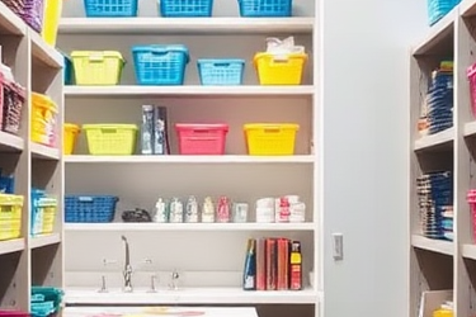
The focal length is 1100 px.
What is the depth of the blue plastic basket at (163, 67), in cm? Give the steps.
Opposite edges: (131, 58), (189, 58)
True size ≈ 30.7 cm
Size in pixels = 189 − 131 = 58 px
Depth = focal length × true size / size in pixels = 1100 × 30.7 / 58 = 582.2 cm
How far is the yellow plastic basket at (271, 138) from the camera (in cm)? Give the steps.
Opposite edges: (244, 140), (298, 140)
True size ≈ 28.9 cm
Size in pixels = 298 − 244 = 54 px
Depth = focal length × true size / size in pixels = 1100 × 28.9 / 54 = 588.7 cm
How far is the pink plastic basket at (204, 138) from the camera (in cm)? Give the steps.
Opposite edges: (173, 132), (229, 132)
True size ≈ 29.6 cm
Size in pixels = 229 − 173 = 56 px
Depth = focal length × true size / size in pixels = 1100 × 29.6 / 56 = 581.4 cm
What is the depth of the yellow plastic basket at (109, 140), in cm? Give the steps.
Opposite edges: (81, 140), (136, 140)
True size ≈ 29.5 cm
Size in pixels = 136 − 81 = 55 px
Depth = focal length × true size / size in pixels = 1100 × 29.5 / 55 = 590.0 cm
